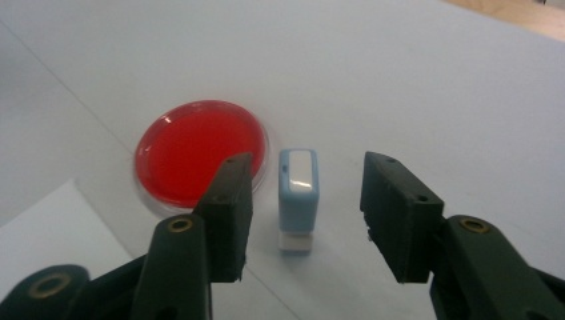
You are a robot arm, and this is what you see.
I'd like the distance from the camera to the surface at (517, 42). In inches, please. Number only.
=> 9.3
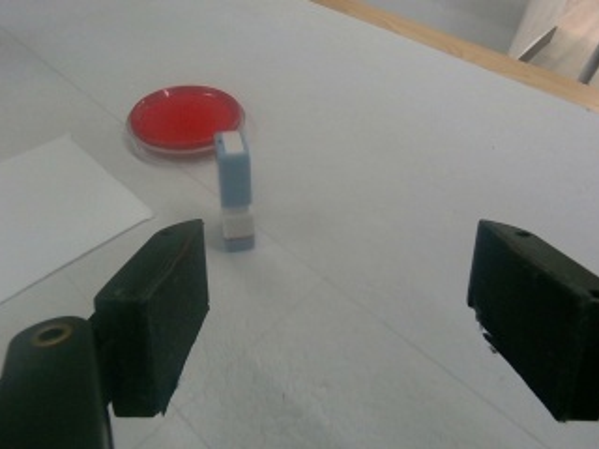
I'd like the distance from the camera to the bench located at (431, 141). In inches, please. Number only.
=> 11.9
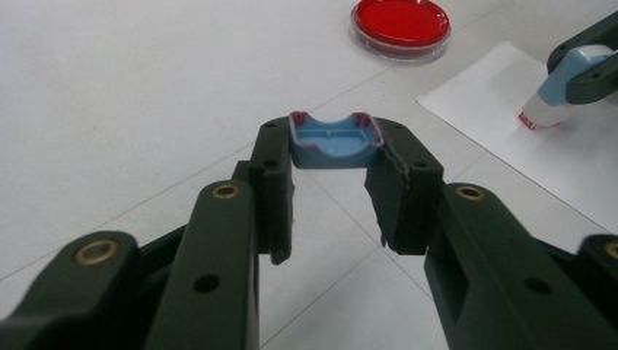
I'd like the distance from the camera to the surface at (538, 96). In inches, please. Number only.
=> 7.6
